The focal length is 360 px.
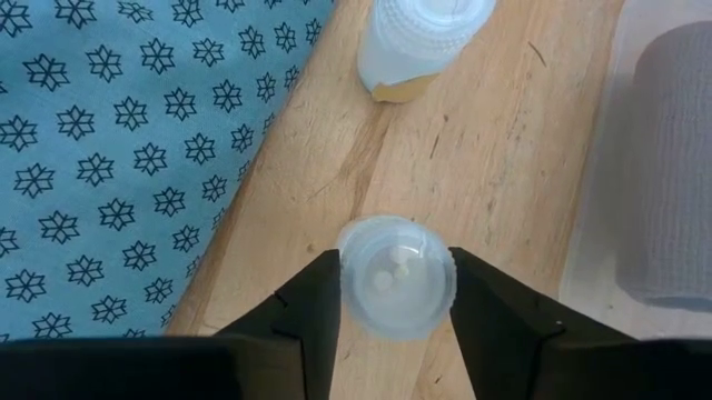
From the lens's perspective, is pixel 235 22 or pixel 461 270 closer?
pixel 461 270

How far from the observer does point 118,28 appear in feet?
0.350

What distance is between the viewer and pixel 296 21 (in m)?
0.135

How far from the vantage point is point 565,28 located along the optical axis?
173 millimetres

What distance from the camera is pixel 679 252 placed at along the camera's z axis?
12.0cm

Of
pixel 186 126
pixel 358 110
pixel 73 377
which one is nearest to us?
pixel 73 377

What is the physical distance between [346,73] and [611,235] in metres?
0.146

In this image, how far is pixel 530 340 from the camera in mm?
60

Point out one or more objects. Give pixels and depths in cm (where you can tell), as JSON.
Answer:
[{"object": "teal patterned cloth", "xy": [124, 157], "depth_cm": 11.2}, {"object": "white-capped clear vial", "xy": [395, 272]}]

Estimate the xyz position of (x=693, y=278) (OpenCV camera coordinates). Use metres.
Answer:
(0.111, 0.025, 0.118)

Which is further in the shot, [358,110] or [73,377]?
[358,110]

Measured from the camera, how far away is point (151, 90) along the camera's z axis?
0.370 feet

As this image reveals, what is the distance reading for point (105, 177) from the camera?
4.35 inches

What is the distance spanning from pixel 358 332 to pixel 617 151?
0.151m

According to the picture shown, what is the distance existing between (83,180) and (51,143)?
0.044 feet

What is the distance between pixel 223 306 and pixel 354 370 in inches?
2.48

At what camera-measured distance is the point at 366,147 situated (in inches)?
6.27

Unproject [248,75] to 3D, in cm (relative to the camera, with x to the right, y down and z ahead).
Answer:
(-3.8, -4.4, 12.4)
